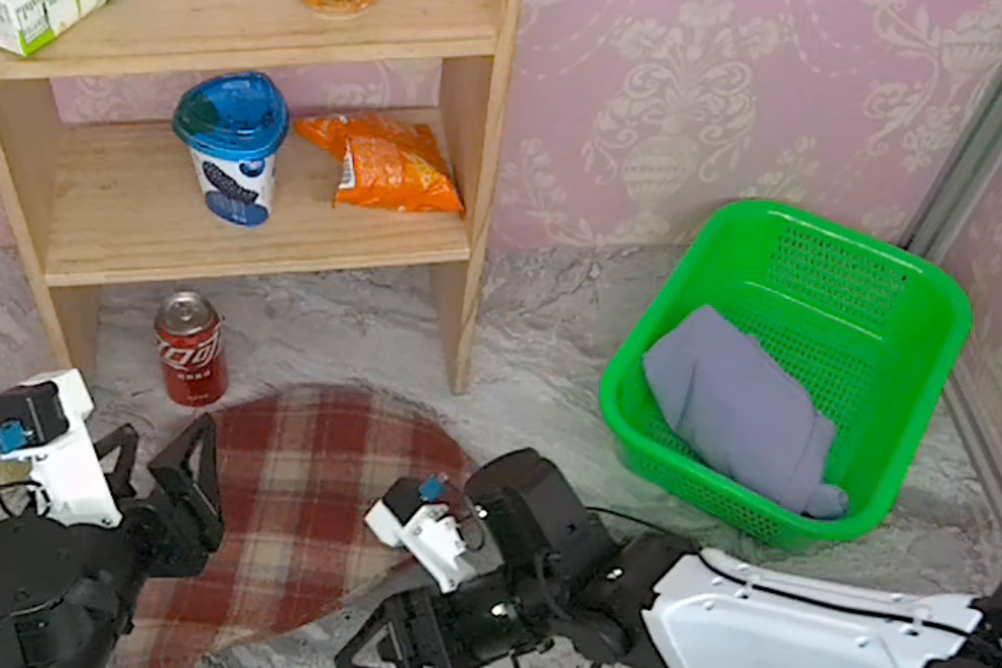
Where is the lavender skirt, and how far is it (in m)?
(739, 408), 0.996 m
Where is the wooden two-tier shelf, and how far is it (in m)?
(94, 208), 0.973 m
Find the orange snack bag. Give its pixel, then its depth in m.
(385, 164), 0.918 m
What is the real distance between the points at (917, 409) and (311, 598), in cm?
57.9
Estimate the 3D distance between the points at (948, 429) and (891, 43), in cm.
39.0
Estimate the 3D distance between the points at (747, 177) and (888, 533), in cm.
40.9
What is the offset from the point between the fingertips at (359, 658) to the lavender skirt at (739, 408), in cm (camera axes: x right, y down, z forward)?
35.6, -18.5, 17.1
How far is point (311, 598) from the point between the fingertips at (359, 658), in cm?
10.7
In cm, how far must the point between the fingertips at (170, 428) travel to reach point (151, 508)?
11.6
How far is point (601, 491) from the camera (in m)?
1.030
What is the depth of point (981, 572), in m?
0.976
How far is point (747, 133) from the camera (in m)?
1.137
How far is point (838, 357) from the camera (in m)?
1.129
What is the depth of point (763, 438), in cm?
99.4
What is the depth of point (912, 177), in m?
1.185
